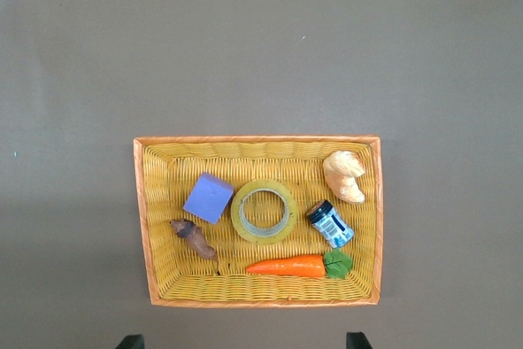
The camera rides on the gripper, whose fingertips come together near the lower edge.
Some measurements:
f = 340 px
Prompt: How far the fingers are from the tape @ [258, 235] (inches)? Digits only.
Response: 17

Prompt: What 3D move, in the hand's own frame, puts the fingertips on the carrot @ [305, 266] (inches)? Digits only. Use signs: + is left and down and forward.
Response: -3, 3, 17

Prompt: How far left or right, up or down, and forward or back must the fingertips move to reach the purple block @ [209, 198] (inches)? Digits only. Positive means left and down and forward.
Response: 3, -2, 16

